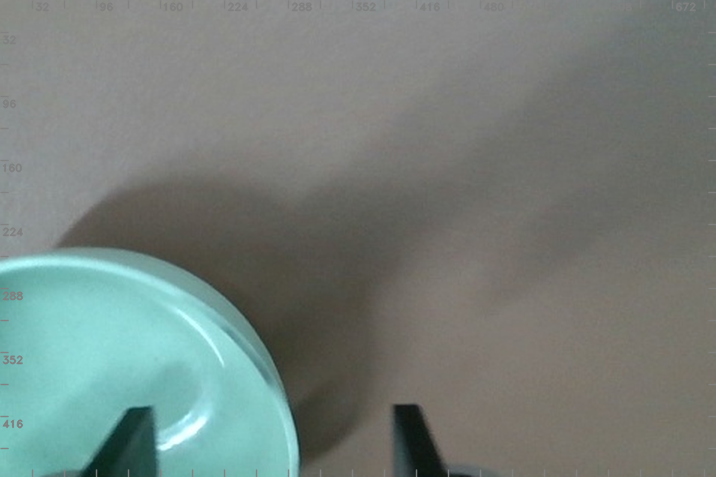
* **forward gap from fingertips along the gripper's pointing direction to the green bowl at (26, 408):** 0.045 meters
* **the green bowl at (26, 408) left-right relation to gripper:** Left
